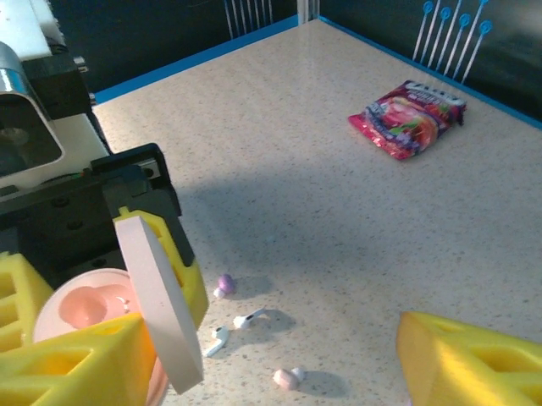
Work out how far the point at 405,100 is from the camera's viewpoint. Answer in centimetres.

Roughly 49.1 centimetres

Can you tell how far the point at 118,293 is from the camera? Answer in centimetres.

Roughly 12.5 centimetres

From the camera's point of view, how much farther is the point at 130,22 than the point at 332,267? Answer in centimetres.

Roughly 26.6 centimetres

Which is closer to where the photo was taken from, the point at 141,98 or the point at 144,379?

The point at 144,379

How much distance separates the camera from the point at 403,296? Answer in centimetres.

Roughly 34.5 centimetres

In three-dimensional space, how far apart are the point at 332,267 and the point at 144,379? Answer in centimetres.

Roughly 30.6 centimetres

